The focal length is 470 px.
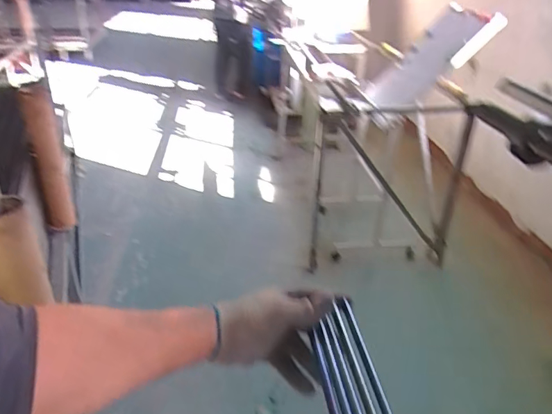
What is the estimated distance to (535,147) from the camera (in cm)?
62.0

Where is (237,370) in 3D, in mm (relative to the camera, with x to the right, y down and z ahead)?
(-142, 610, 1735)

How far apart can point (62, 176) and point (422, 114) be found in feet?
5.074

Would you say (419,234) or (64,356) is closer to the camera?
(64,356)

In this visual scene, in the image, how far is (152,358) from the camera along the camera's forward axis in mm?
472

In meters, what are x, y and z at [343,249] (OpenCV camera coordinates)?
(0.353, 0.220, 2.440)

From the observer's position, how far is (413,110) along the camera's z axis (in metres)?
2.096

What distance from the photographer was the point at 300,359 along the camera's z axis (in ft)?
1.855

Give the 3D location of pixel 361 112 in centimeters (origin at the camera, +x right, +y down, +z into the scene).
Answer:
(39.5, -43.5, 215.1)

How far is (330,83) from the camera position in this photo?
8.136ft

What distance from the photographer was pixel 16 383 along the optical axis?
38.3 cm

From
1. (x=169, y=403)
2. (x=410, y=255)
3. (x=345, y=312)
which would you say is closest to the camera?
(x=345, y=312)

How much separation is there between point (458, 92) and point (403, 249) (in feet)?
2.910

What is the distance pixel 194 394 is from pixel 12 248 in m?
1.158

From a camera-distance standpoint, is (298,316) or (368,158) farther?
(368,158)

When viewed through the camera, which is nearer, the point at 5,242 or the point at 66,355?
the point at 66,355

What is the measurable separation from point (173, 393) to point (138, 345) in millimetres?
1450

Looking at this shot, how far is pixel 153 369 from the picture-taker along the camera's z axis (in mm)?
479

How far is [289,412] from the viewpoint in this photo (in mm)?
1631

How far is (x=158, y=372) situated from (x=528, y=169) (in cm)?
261.0

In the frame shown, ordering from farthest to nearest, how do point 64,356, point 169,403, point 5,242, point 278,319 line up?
point 169,403 → point 5,242 → point 278,319 → point 64,356

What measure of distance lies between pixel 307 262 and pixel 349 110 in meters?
0.846

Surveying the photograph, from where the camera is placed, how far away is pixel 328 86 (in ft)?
8.232
